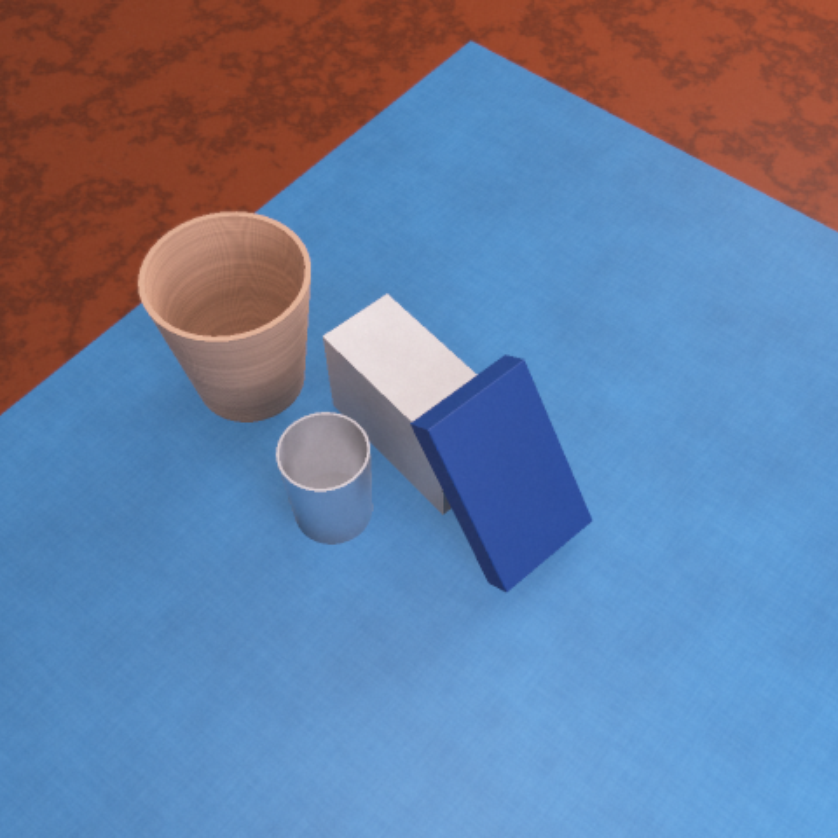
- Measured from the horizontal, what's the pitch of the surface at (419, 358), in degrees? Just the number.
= 0
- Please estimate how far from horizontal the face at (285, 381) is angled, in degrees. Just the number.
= 82
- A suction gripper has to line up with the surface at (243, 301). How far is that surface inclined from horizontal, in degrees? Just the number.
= 81
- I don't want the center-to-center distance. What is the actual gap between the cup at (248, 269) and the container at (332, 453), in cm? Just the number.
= 3.9
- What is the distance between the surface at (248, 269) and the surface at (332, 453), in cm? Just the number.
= 11.5
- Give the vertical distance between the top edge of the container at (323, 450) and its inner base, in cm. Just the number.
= 5.2
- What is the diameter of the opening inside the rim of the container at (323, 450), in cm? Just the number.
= 4.3
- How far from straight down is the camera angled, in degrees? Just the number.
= 34
